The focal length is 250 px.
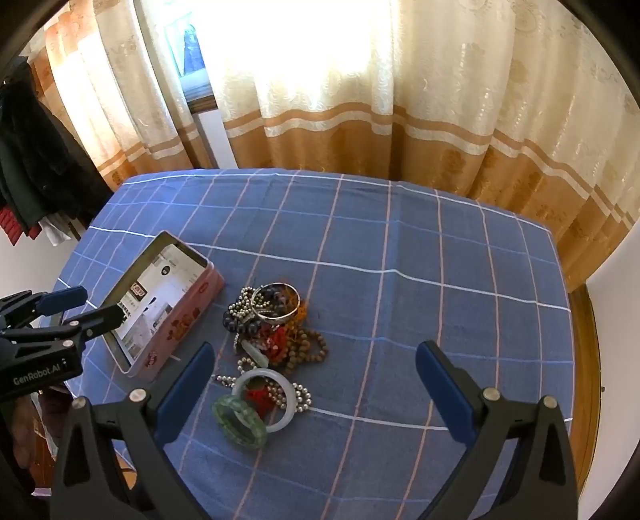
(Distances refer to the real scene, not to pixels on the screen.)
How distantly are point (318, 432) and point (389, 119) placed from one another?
710mm

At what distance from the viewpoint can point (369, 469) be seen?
19.0 cm

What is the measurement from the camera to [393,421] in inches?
8.54

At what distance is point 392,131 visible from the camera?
2.056 ft

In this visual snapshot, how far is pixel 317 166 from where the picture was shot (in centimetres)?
77.4

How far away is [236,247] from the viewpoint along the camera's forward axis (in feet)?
1.215

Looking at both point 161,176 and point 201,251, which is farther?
point 161,176

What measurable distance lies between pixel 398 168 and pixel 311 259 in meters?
0.576

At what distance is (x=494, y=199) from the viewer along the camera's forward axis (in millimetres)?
708

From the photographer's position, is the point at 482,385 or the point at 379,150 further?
the point at 379,150

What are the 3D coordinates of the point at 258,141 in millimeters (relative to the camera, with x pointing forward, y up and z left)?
(768, 468, 192)

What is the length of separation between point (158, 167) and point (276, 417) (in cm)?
102.4

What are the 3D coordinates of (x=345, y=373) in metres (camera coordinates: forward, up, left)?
(0.253, -0.111, -0.036)

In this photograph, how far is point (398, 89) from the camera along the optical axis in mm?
510

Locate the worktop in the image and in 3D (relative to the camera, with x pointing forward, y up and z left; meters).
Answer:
(439, 248), at (0.326, 0.036, -0.187)

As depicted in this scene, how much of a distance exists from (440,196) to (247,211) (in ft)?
1.135

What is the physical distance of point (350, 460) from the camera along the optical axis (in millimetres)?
199
